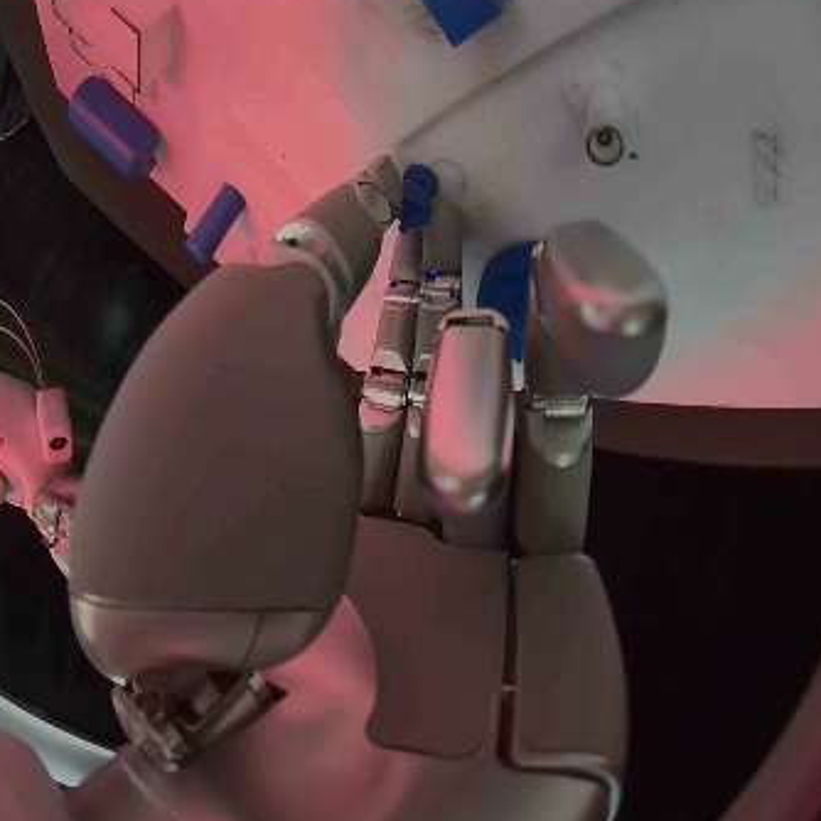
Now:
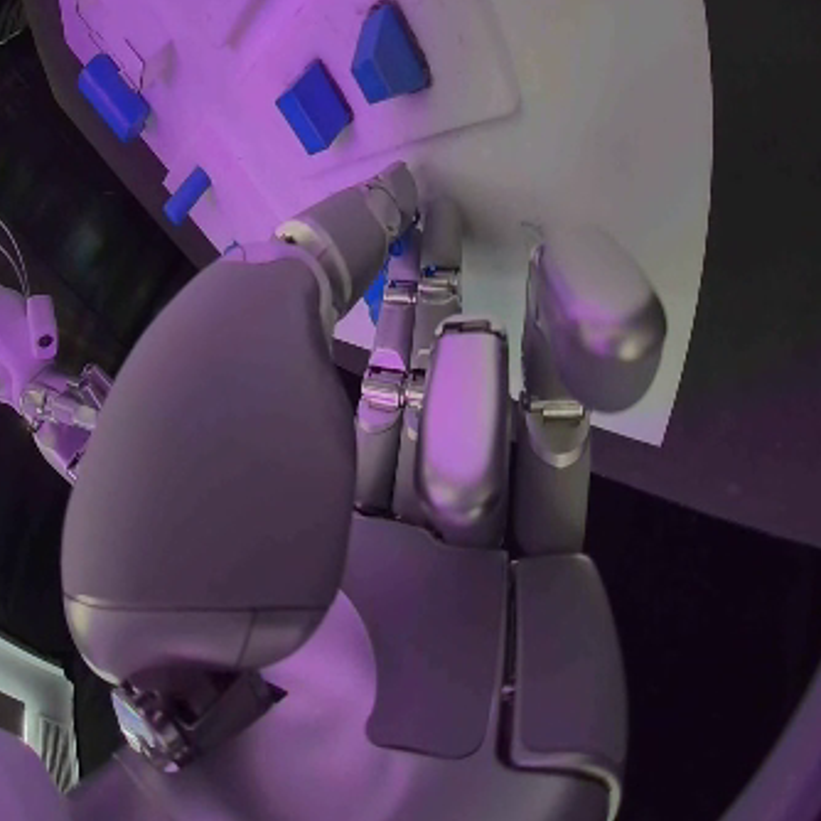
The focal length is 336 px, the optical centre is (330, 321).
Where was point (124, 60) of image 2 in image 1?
[115, 56]
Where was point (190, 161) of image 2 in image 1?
[214, 179]
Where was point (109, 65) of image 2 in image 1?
[103, 87]
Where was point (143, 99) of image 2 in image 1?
[147, 119]
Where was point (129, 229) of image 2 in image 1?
[157, 303]
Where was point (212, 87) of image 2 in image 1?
[238, 52]
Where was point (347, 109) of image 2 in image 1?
out of view
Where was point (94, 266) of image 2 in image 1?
[126, 346]
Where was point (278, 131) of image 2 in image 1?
[356, 68]
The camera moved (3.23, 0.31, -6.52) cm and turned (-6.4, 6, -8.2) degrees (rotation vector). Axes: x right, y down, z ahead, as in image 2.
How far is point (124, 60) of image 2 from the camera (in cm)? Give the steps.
Same point in image 1: (115, 56)
Lens distortion: too large to triangulate
Depth ≈ 15.9 cm
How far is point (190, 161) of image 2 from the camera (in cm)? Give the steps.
Same point in image 1: (214, 179)
Lens distortion: too large to triangulate
Depth ≈ 23.9 cm
